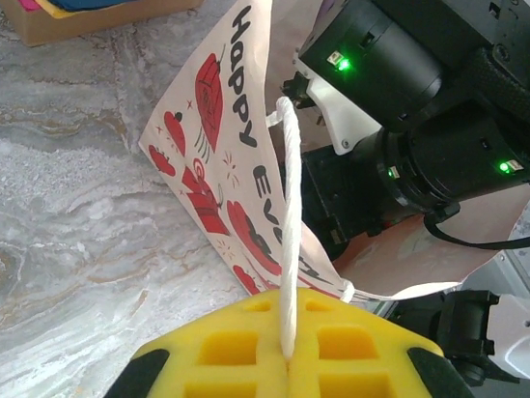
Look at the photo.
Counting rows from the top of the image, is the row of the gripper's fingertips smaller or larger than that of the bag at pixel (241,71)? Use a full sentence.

The row number is larger for the gripper's fingertips.

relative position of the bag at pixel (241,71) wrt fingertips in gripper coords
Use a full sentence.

Shift 19 mm to the left, 37 mm up and 100 mm forward.

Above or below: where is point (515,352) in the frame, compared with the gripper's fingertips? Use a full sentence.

Point (515,352) appears below the gripper's fingertips in the frame.

